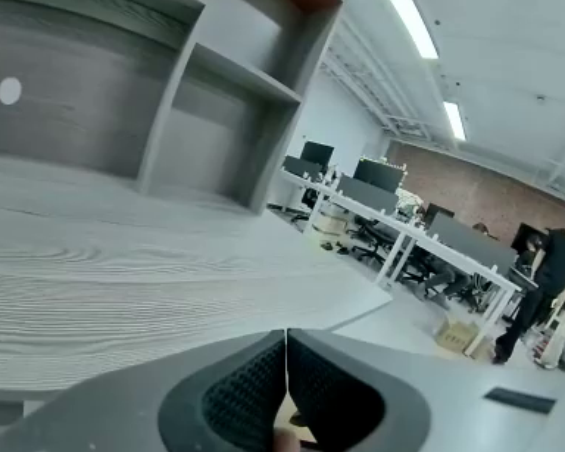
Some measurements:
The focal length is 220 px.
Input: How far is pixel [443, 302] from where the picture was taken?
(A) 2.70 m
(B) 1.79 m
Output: (A)
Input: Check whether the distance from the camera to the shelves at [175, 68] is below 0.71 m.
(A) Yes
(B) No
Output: (A)
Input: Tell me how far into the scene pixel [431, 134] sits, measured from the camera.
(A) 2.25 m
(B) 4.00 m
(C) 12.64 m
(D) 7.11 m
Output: (B)
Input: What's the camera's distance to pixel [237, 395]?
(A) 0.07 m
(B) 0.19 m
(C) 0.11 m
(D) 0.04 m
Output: (A)
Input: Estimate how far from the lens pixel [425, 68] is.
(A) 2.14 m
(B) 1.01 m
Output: (A)
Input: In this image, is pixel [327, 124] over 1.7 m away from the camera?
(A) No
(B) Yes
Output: (B)
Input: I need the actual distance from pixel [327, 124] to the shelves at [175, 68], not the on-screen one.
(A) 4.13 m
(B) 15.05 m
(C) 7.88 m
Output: (A)
